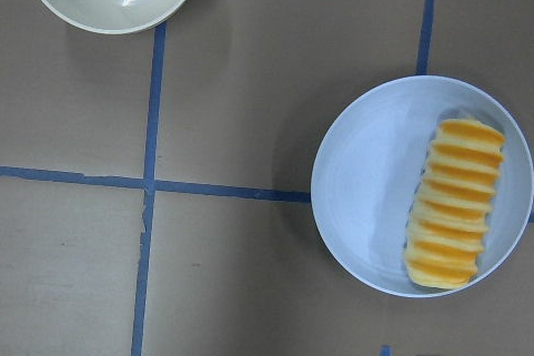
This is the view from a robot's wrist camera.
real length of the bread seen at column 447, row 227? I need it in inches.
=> 6 inches.
